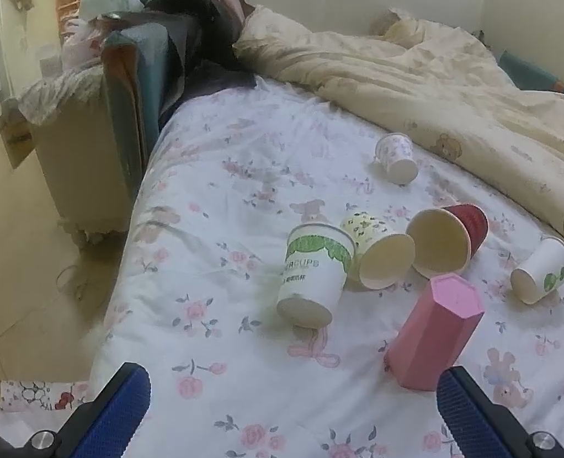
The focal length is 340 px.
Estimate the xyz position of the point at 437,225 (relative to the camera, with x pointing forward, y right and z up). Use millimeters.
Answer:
(358, 176, 7)

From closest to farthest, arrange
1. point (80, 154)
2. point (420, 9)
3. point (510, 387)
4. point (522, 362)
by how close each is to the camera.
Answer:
point (510, 387) < point (522, 362) < point (80, 154) < point (420, 9)

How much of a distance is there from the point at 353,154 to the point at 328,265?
0.36 meters

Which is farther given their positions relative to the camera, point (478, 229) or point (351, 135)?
point (351, 135)

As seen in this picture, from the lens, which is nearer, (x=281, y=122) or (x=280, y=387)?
(x=280, y=387)

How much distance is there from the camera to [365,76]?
30.00 inches

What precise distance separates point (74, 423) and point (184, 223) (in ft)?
1.12

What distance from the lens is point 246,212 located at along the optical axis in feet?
1.46

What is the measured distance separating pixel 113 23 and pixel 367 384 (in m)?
0.92

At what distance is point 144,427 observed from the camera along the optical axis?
200mm

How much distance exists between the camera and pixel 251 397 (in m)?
0.24

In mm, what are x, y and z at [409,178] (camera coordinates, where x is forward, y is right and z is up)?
(540, 212, 89)

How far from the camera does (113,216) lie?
36.95 inches

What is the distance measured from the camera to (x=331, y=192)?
502 mm

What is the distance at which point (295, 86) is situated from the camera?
3.002 feet

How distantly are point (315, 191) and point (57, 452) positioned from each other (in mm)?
468

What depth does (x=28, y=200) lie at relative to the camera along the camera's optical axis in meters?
1.25

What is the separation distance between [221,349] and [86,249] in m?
0.98

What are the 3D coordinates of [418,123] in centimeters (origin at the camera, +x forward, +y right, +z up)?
(63.4, 27.4, 22.2)

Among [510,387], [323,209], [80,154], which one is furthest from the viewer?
[80,154]

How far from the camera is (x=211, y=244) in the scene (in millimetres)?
380

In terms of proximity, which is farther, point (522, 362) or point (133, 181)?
point (133, 181)

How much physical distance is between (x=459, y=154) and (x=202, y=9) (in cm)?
96.6
